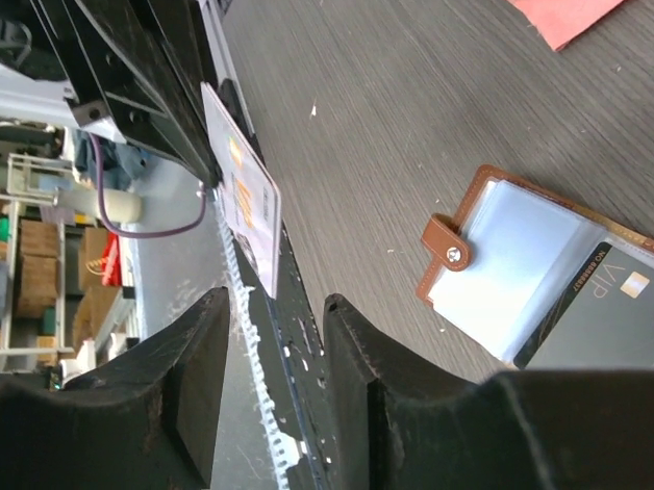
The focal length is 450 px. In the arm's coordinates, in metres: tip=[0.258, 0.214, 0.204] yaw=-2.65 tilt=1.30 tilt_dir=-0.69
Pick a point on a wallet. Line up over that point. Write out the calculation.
Wallet: at (567, 291)
Going straight down, the gripper lands at: (538, 320)
Gap right in the picture ≈ 0.018 m
Gap up in the picture ≈ 0.015 m
Picture right, in the arm's axes = (cos(yaw), sin(yaw)) = (cos(-2.65), sin(-2.65)) = (-0.882, -0.472)
Picture up, in the arm's axes = (-sin(yaw), cos(yaw)) = (0.472, -0.882)
Move = gap right × picture right + gap up × picture up = 0.018 × (-0.882, -0.472) + 0.015 × (0.472, -0.882) = (-0.009, -0.022) m
New position = tip + move = (0.258, 0.214) + (-0.009, -0.022) = (0.249, 0.192) m
Length of the move = √((-0.009)² + (-0.022)²) = 0.024 m
Lined up before the move (within 0.02 m)? 0.024 ≥ 0.02, so no
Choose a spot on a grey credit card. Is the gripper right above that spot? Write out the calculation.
Grey credit card: at (622, 313)
Going straight down, the gripper lands at: (538, 320)
Gap right in the picture ≈ 0.043 m
Gap up in the picture ≈ 0.001 m
Picture right, in the arm's axes = (cos(yaw), sin(yaw)) = (cos(-2.65), sin(-2.65)) = (-0.882, -0.472)
Picture up, in the arm's axes = (-sin(yaw), cos(yaw)) = (0.472, -0.882)
Move = gap right × picture right + gap up × picture up = 0.043 × (-0.882, -0.472) + 0.001 × (0.472, -0.882) = (-0.037, -0.021) m
New position = tip + move = (0.258, 0.214) + (-0.037, -0.021) = (0.221, 0.193) m
Length of the move = √((-0.037)² + (-0.021)²) = 0.043 m
Lined up (within 0.02 m)? 0.043 ≥ 0.02, so no
